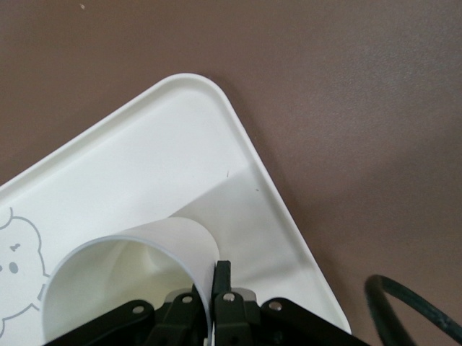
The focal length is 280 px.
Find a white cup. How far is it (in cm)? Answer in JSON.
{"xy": [151, 259], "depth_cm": 20.0}
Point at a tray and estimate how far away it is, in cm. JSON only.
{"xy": [174, 153], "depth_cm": 19.7}
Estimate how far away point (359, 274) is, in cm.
18.1
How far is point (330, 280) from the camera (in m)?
0.185
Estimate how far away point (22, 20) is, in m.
0.216
